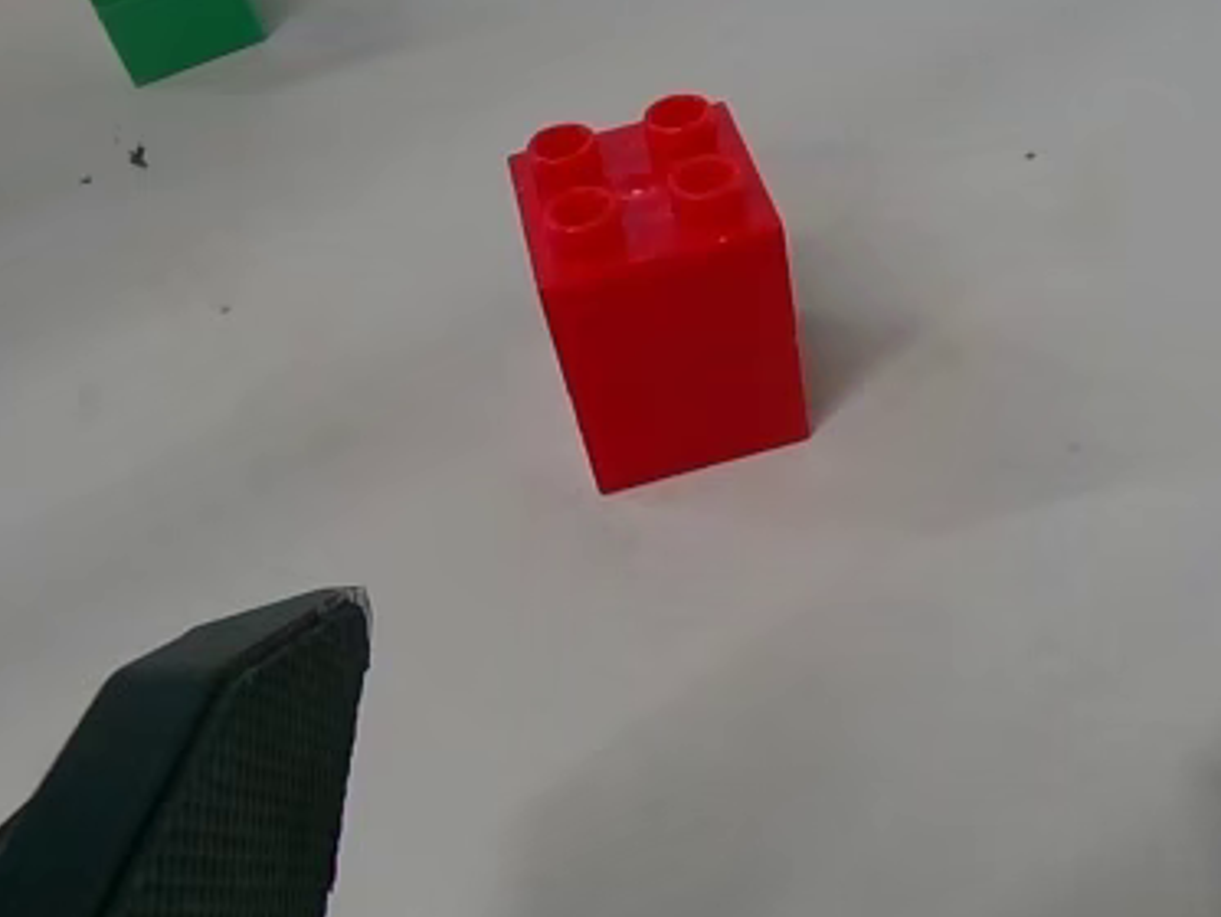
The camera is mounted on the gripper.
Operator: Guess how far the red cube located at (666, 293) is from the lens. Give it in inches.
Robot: That's 6.1 in.
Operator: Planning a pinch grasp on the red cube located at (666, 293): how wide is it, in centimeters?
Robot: Somewhere near 3.0 cm.
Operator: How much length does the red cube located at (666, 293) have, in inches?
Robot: It's about 1.8 in long.
